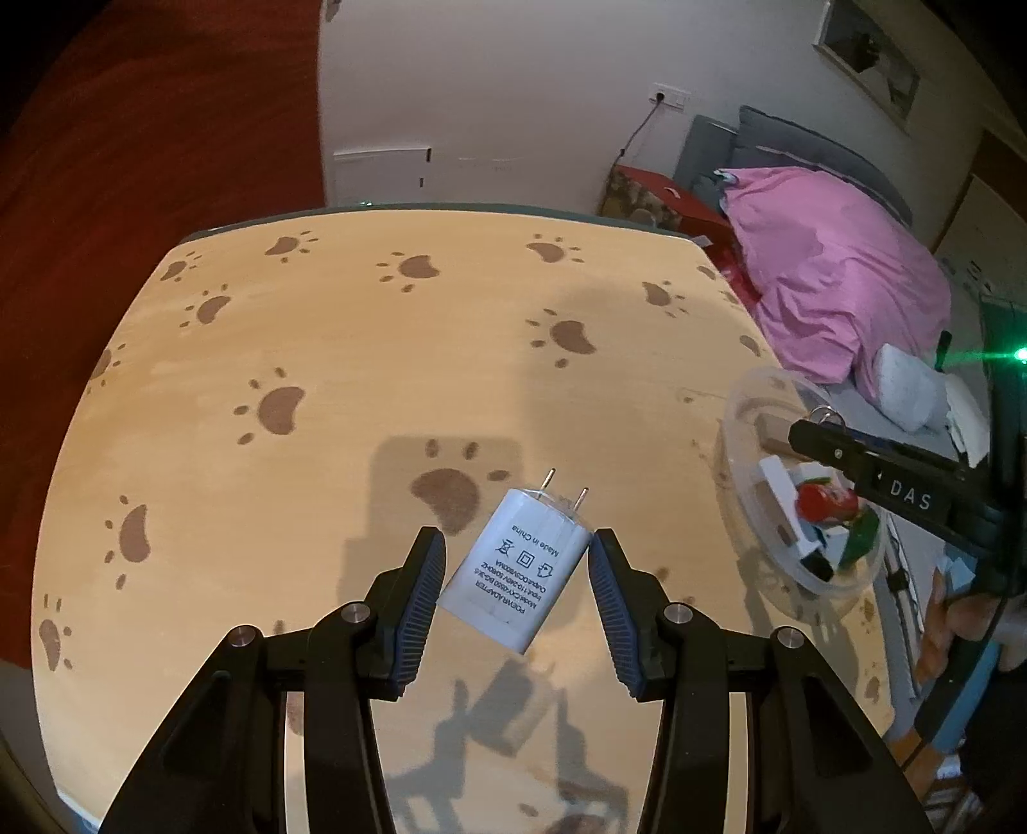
required jaw opening for the white power adapter at (514, 571) (centimetres) ... 2.9
the paw-print table at (360, 359) range from camera (centimetres) ... 28.8
